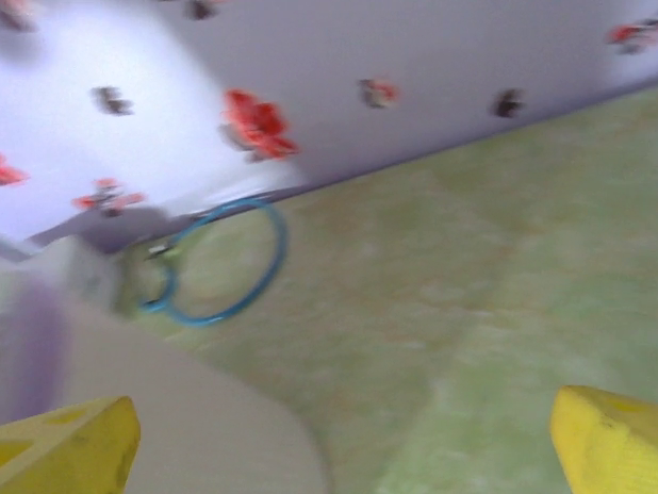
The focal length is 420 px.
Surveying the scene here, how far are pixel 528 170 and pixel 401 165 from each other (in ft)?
0.496

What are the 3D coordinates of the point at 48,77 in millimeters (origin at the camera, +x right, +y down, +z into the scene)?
(-321, -195, 476)

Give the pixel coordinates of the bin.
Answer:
(183, 420)

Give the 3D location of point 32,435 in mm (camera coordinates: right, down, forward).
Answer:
(-52, 33, 73)

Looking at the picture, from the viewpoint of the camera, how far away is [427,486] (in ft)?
1.097

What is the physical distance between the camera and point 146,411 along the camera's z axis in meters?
0.223

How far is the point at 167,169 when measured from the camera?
59.4 centimetres

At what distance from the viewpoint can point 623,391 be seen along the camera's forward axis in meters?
0.305

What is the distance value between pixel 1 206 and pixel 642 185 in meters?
0.888

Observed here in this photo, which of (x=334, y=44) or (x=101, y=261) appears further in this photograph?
(x=101, y=261)

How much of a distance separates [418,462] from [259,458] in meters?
0.138

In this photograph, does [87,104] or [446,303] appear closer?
[446,303]

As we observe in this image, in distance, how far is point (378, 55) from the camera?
429mm

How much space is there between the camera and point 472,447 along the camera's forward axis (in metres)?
0.334

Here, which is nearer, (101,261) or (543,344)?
(543,344)

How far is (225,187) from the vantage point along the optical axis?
61.7cm

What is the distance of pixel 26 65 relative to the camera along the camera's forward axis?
46.4cm

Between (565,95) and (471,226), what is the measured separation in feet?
0.607
